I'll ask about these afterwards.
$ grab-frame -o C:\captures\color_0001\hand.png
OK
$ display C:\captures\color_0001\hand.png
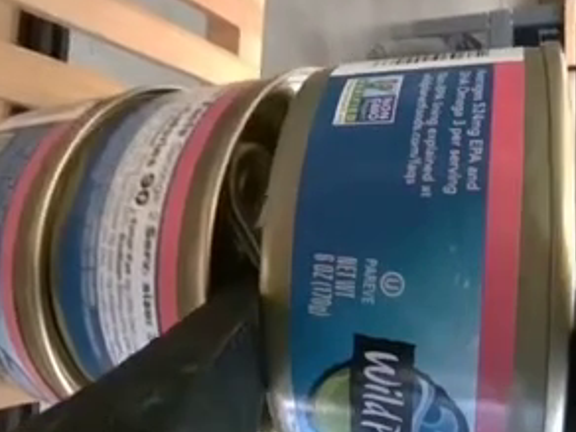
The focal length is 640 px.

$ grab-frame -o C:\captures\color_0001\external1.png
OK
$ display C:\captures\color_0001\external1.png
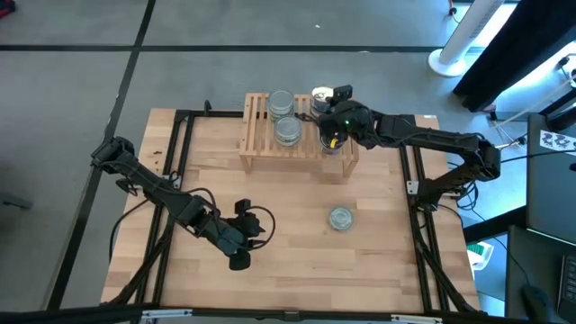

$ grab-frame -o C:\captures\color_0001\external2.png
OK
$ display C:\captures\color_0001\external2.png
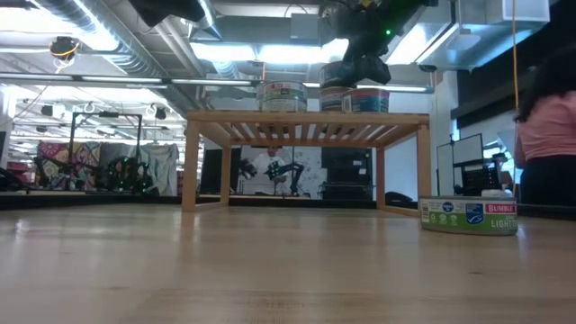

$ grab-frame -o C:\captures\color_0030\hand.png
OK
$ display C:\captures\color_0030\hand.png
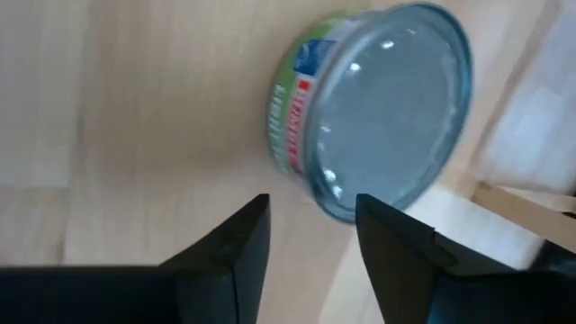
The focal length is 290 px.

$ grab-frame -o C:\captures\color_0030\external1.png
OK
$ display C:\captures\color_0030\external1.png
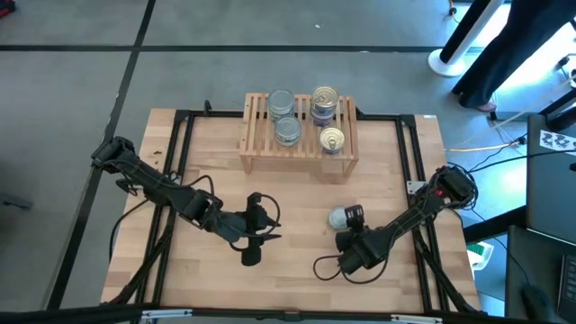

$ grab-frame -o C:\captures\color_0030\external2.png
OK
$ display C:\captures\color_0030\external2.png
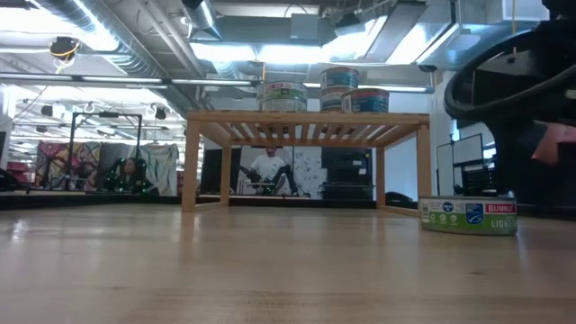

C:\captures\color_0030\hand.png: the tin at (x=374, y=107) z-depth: 0.10 m
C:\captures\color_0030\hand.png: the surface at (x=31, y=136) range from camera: 0.08 m
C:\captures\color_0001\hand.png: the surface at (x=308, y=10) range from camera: 2.28 m
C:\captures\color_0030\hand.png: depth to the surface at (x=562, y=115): 0.27 m
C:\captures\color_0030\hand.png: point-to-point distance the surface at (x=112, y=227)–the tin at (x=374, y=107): 0.10 m
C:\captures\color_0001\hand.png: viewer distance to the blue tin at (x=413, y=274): 0.09 m
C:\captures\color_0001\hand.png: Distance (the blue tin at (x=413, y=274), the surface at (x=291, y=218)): 0.02 m
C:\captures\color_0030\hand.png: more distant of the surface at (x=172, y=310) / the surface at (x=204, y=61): the surface at (x=204, y=61)
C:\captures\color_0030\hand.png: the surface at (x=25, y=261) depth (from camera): 0.09 m
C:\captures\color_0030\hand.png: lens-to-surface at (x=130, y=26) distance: 0.09 m
